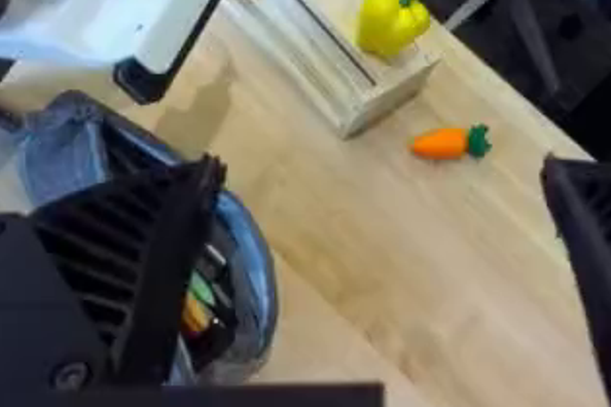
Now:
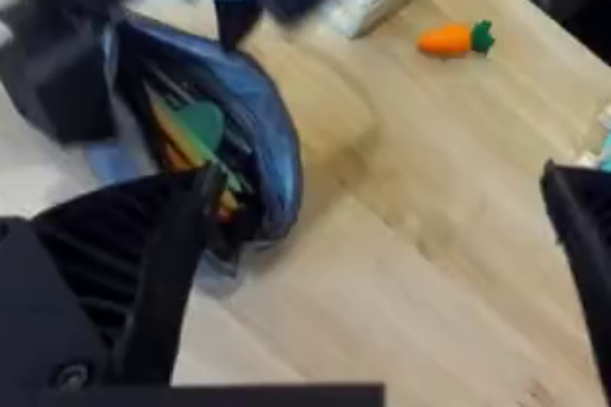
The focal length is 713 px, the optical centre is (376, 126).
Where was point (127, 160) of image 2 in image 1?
hidden
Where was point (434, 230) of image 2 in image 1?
[419, 348]
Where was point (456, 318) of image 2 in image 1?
out of view
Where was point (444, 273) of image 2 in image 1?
[427, 397]
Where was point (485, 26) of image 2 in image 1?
[482, 130]
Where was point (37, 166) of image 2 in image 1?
hidden
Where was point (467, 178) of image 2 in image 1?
[457, 291]
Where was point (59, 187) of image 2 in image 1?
hidden
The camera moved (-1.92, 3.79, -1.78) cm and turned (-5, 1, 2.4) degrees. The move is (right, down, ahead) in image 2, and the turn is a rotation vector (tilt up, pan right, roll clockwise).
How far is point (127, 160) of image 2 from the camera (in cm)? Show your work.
Match in image 1: hidden, so can't triangulate
Depth by eye ≈ 48.9 cm
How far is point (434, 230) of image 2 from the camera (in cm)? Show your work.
Match in image 1: (419, 348)
Lens distortion: small
Corrected for the turn = (419, 348) rotated by (5, -1, -2.4) degrees = (413, 280)
Disparity in y = 280 - 230 = 50 px
Pixels from centre = 280 - 126 = 154 px
Depth = (focal length * move down - pixels from centre * move ahead) / disparity = (713 * 3.79 - 154 * (-1.78)) / 50 = (2702.27 - (-274.12)) / 50 = 2976.39 / 50 = 59.5 cm
